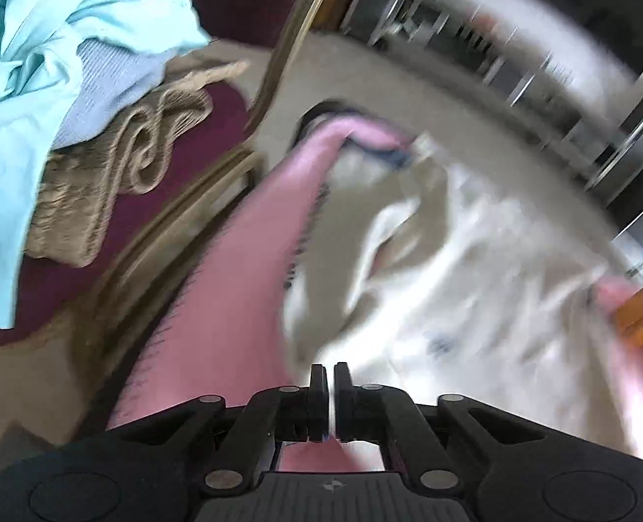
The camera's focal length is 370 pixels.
### Would the maroon chair at (211,142) be farther from the viewpoint than the blanket at (231,291)? Answer yes or no.
yes

### Need depth of the point at (504,172) from the camera. [millimeters] Number only.
1581

### How far are the maroon chair at (211,142) and the blanket at (231,291) from each other? [millimeters] Number only.
142

### Could you estimate how far the point at (155,462) is from the camera? [millimeters] Number only.
59

### Estimate the real-world distance between the point at (596,338) and the point at (79,233). [millimeters] Number only.
588

### I want to know how far the point at (79,233) is from the camera. [millimeters] Number only.
180

### What's the depth to the point at (596,338)? [millimeters] Number only.
408

### Looking at this photo, what's the depth of the point at (578,139)? [millimeters] Number only.
1816

